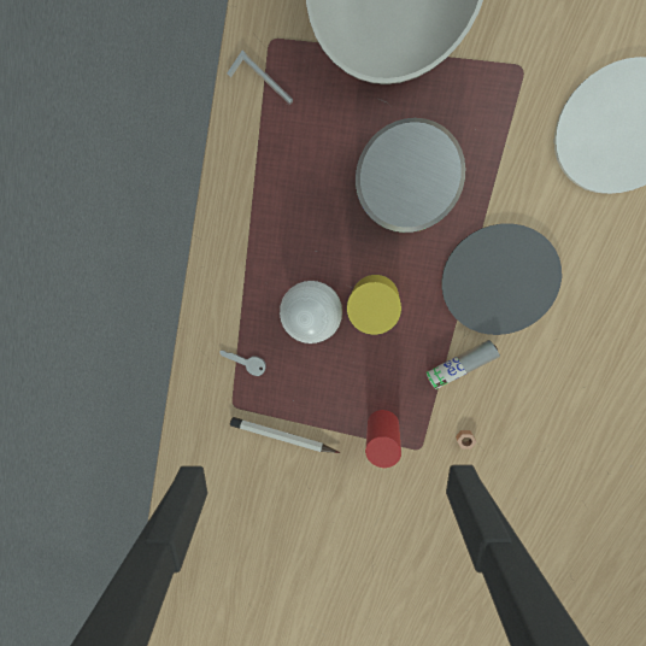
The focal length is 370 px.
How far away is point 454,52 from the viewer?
0.970ft

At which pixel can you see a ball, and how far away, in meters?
[311,311], 0.310 meters

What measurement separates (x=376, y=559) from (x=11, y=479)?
1.565m

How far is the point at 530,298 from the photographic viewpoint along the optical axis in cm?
32.9

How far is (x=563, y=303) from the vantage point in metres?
0.331

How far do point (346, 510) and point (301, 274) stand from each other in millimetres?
272

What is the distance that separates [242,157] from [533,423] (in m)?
0.375

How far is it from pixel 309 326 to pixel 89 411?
1229 mm

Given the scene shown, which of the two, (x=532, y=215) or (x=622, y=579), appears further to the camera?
(x=622, y=579)

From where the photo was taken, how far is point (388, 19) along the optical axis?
0.961 feet

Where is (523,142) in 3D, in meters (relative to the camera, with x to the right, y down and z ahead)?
(0.164, -0.147, 0.304)

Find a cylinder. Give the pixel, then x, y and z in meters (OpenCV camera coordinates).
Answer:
(374, 305), at (0.042, -0.015, 0.308)

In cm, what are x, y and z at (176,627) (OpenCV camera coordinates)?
(-20.5, 42.5, 51.6)

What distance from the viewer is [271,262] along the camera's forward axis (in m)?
0.361

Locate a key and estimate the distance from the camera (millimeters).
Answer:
[250,363], 389 millimeters

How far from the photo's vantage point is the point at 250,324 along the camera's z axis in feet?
1.252

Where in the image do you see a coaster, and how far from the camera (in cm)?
(501, 279), 32.9 cm

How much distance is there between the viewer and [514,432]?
14.49 inches

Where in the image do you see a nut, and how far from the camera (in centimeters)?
(465,444), 37.4 centimeters

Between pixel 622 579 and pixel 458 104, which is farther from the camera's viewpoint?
pixel 622 579

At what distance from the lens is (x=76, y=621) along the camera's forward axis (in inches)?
59.58

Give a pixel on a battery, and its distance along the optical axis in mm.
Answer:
(463, 364), 340 mm

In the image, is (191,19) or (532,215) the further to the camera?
(191,19)
